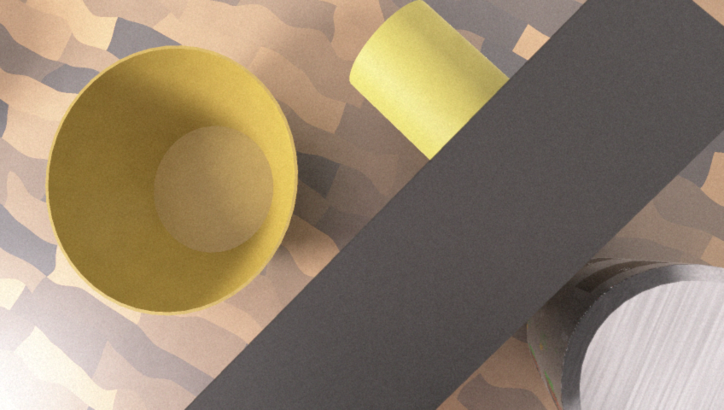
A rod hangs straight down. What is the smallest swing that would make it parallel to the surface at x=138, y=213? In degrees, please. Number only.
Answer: 33
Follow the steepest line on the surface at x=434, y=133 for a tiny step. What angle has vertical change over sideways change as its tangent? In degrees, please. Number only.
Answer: 42
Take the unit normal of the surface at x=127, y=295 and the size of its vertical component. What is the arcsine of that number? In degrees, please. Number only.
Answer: 18
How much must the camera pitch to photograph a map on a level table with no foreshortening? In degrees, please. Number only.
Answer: 11
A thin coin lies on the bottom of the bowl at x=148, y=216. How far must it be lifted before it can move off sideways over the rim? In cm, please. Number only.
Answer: 4.7
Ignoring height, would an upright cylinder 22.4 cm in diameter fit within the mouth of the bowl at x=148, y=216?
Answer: no
